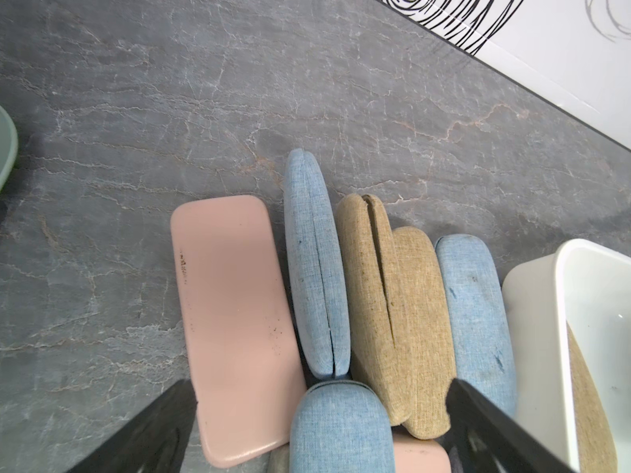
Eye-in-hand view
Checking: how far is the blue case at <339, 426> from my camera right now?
5.8 inches
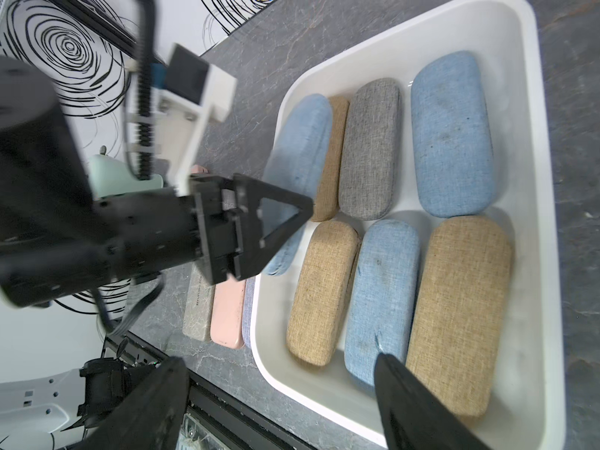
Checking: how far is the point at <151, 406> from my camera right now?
2.7 inches
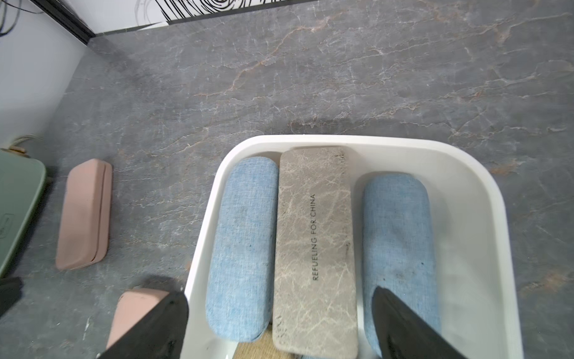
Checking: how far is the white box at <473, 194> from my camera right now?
6.7 inches
